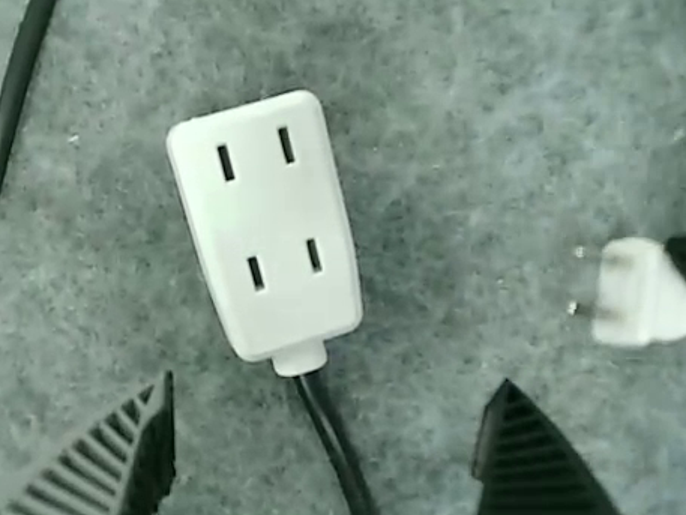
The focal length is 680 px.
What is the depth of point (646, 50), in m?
0.162
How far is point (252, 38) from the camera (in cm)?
15.1
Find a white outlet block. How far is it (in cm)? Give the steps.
Location: (267, 225)
Edge pixels: (238, 107), (310, 369)
Apparent size = sqrt((310 - 238)^2 + (369 - 107)^2) = 272 px
Physical size ≈ 5.6 cm
Depth = focal length * physical size / apparent size = 680 * 5.6 / 272 = 14.0 cm
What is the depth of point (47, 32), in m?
0.145
